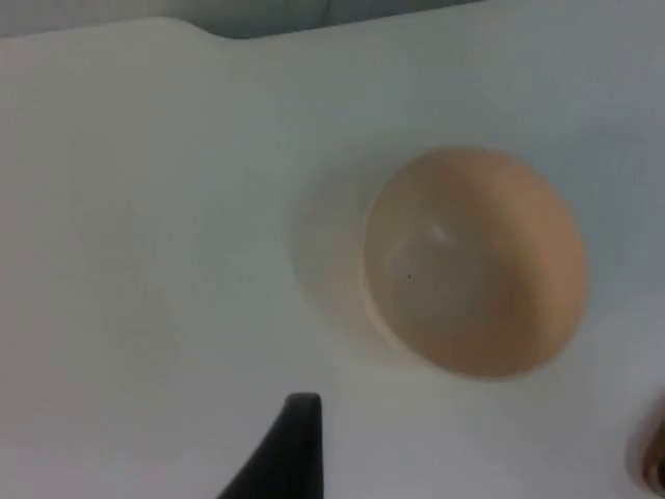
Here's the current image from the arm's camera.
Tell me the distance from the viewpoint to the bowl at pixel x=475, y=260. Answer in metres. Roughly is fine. approx. 0.45 metres
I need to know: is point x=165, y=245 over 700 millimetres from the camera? nope
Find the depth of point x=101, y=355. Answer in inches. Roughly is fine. approx. 15 inches
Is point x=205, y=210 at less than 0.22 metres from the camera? nope
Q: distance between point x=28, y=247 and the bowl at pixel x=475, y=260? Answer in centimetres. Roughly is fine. approx. 29 centimetres
